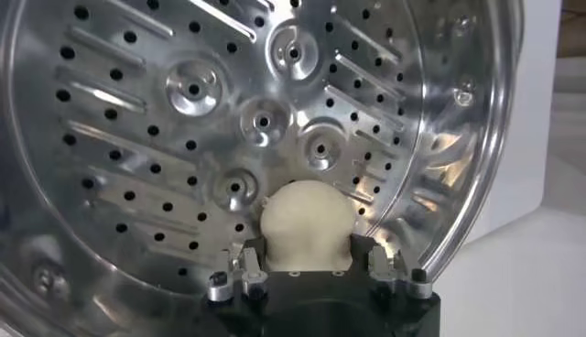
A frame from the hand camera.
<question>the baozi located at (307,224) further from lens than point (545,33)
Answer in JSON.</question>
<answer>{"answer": false}</answer>
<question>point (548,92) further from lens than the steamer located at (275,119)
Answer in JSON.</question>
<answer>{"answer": true}</answer>
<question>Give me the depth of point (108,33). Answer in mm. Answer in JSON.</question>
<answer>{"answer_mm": 168}</answer>
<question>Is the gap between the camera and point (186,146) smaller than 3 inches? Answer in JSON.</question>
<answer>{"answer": false}</answer>
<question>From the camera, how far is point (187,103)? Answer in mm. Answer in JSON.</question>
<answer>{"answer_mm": 194}</answer>
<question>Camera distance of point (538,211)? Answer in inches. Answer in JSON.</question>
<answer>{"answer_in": 24}</answer>
